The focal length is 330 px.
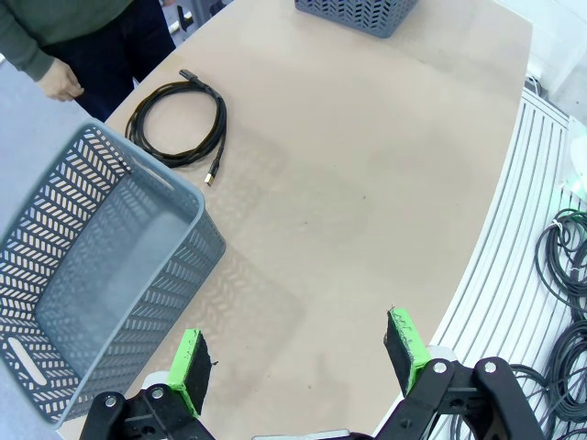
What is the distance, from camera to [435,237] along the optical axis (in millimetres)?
399

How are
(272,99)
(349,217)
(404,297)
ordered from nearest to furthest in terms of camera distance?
(404,297) → (349,217) → (272,99)

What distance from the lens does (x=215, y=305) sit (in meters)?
0.388

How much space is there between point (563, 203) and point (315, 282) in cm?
59.4

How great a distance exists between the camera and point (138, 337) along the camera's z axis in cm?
31.4

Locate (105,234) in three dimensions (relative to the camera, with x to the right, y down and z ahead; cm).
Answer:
(-27.0, 1.4, 42.4)

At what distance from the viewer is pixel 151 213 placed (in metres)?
0.430

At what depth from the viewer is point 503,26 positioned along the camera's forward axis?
53.1 cm

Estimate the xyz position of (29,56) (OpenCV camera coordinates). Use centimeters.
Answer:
(-56.0, -35.8, 47.4)

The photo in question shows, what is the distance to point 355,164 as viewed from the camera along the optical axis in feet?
1.435

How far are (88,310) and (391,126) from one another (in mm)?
504

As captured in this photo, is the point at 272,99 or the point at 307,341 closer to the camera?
the point at 307,341

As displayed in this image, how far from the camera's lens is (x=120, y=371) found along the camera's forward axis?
12.21 inches

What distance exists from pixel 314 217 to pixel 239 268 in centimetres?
11.2

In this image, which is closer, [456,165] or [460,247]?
[460,247]

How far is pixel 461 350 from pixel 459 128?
1.191 ft

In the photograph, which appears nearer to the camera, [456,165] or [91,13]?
[456,165]

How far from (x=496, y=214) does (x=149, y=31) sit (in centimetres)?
97.6

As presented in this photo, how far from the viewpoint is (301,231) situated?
0.412 metres

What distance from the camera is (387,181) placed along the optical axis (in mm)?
427

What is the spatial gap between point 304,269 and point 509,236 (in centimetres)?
42.3

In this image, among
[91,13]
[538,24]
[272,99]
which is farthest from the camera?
[538,24]

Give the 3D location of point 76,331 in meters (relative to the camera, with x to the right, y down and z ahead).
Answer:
(-0.303, 0.150, 0.379)
